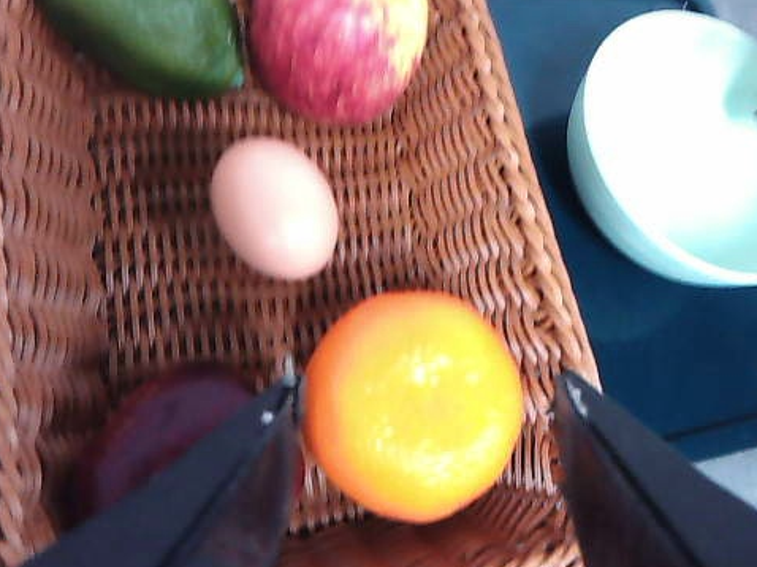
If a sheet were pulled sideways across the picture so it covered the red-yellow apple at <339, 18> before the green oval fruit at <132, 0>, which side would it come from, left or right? right
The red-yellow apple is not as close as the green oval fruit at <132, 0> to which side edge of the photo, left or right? left
